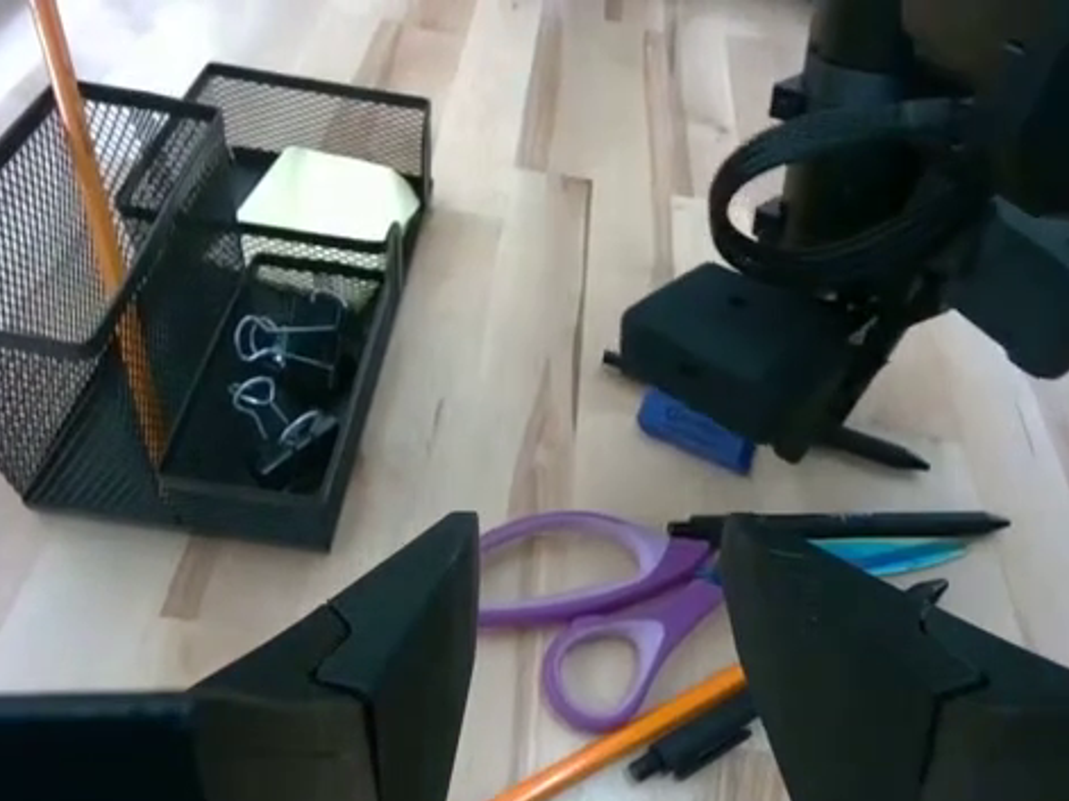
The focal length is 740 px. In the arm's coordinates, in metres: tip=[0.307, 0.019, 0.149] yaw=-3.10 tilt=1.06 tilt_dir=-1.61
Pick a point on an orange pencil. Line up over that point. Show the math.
Orange pencil: at (91, 205)
Spot straight below the gripper: (507, 788)
Error right in the picture ≈ -0.143 m
Error up in the picture ≈ 0.143 m
Picture right, in the arm's axes = (cos(yaw), sin(yaw)) = (cos(-3.10), sin(-3.10)) = (-0.999, -0.042)
Picture up, in the arm's axes = (-sin(yaw), cos(yaw)) = (0.042, -0.999)
Move = error right × picture right + error up × picture up = -0.143 × (-0.999, -0.042) + 0.143 × (0.042, -0.999) = (0.149, -0.137) m
Goal = tip + move = (0.307, 0.019) + (0.149, -0.137) = (0.456, -0.118) m
Length of the move = √(0.149² + (-0.137)²) = 0.202 m
Already lined up (within 0.02 m)? 0.202 ≥ 0.02, so no
